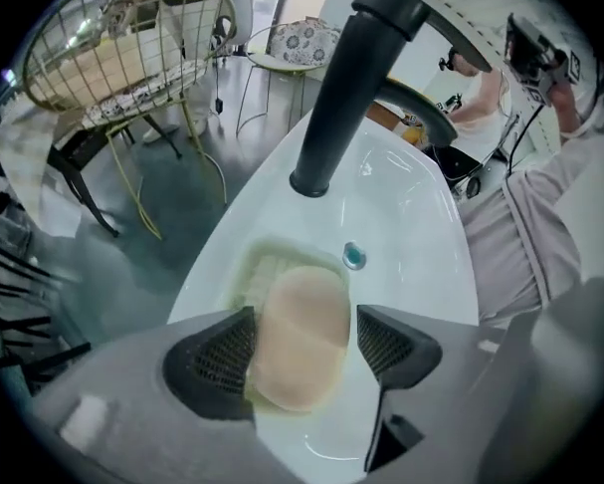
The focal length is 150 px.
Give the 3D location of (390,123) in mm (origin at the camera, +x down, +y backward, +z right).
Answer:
(-757, -720, 571)

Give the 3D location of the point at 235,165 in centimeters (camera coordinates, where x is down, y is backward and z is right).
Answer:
(-42.3, -74.4, -37.6)

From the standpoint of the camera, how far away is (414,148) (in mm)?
326

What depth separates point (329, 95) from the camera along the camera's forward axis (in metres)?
0.08

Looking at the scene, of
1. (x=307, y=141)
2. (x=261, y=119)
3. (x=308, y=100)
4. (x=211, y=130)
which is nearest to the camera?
(x=307, y=141)

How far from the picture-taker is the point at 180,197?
59.6 cm

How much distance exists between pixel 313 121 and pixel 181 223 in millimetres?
708

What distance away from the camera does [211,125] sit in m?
0.82

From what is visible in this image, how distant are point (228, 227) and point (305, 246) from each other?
7.2cm

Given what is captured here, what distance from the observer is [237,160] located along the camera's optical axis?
0.76 m

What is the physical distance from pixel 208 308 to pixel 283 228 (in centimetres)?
9.1

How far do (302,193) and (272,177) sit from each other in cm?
3.9

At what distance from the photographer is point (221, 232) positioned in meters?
0.12

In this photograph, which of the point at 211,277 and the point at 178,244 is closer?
the point at 211,277

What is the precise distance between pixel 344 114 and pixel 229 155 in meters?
0.91

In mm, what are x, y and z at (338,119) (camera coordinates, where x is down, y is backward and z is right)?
(-96, -95, 28)

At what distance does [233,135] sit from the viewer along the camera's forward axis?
829 millimetres

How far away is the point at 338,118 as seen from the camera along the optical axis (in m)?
0.09

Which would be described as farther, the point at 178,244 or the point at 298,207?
the point at 178,244

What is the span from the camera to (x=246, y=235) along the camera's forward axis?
0.12 meters

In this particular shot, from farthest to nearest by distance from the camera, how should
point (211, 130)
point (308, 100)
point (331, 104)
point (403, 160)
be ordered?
1. point (308, 100)
2. point (211, 130)
3. point (403, 160)
4. point (331, 104)

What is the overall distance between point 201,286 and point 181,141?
114.6 centimetres

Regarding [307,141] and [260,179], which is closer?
[307,141]
